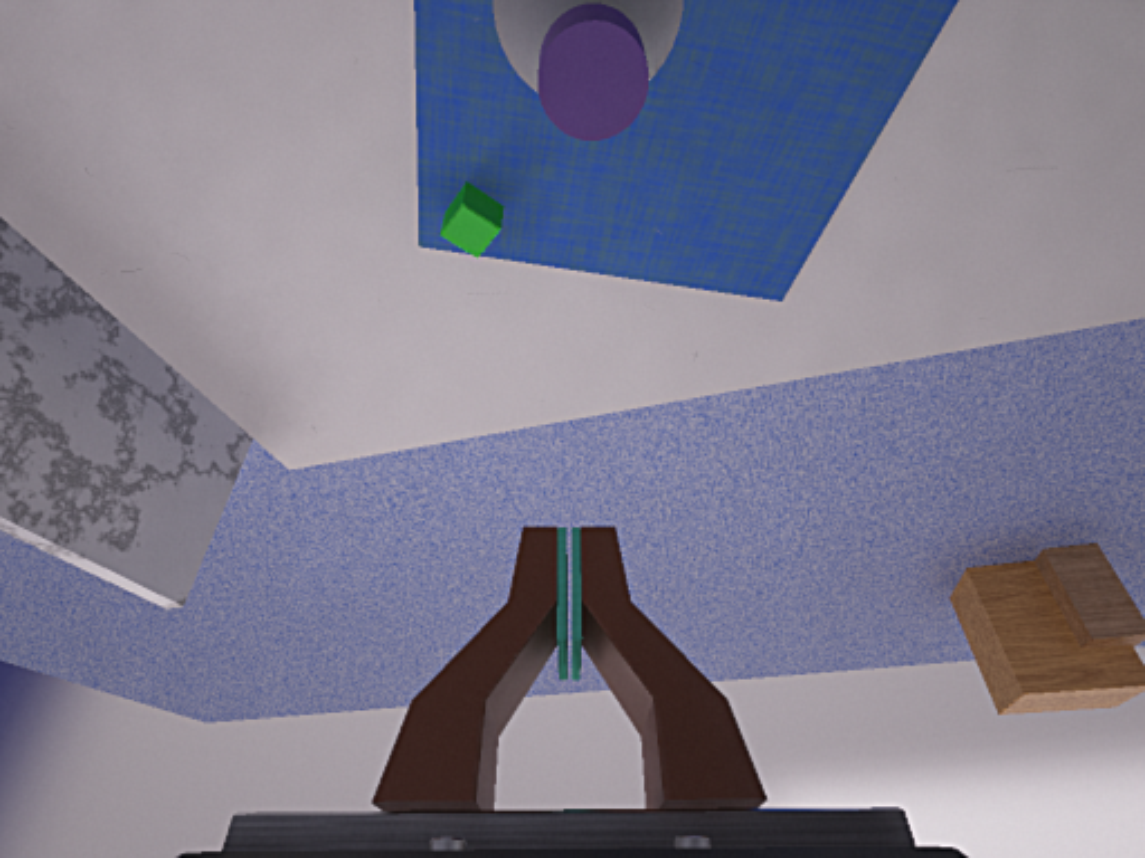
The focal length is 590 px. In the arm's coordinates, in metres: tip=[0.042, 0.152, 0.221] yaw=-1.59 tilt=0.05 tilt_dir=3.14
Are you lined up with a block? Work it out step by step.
Block: pixel (472, 220)
Where the gripper would land: (567, 30)
Error right in the picture ≈ -0.060 m
Error up in the picture ≈ -0.096 m
Picture right, in the arm's axes = (cos(yaw), sin(yaw)) = (cos(-1.59), sin(-1.59)) = (-0.019, -1.000)
Picture up, in the arm's axes = (-sin(yaw), cos(yaw)) = (1.000, -0.019)
Move = error right · picture right + error up · picture up = -0.060 · (-0.019, -1.000) + (-0.096) · (1.000, -0.019) = (-0.095, 0.062) m
New position = tip + move = (0.042, 0.152) + (-0.095, 0.062) = (-0.053, 0.214) m
Length of the move = √((-0.095)² + 0.062²) = 0.113 m
Lined up (within 0.02 m)? 0.113 ≥ 0.02, so no
